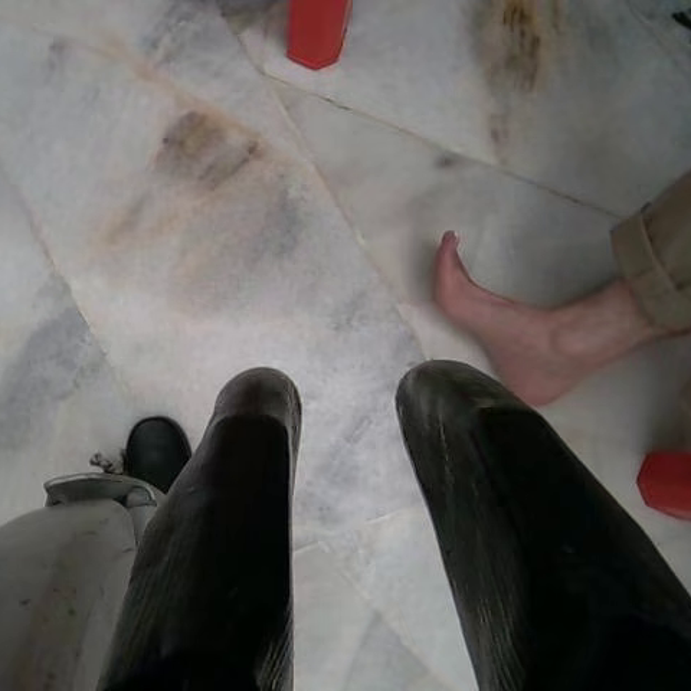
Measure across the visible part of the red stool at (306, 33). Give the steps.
True span ≈ 6.3 cm
Endpoints: (287, 32), (342, 35)
Span in pixels = √((342 - 287)² + (35 - 32)²) = 55 px
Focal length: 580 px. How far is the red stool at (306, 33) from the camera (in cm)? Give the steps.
Distance = focal length × true span / span in pixels = 580 × 6.3 / 55 = 66.4 cm
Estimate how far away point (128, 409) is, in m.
0.64
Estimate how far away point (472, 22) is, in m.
0.72
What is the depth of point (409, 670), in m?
0.64
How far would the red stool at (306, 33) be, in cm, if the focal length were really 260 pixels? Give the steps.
Distance = focal length × true span / span in pixels = 260 × 6.3 / 55 = 29.8 cm
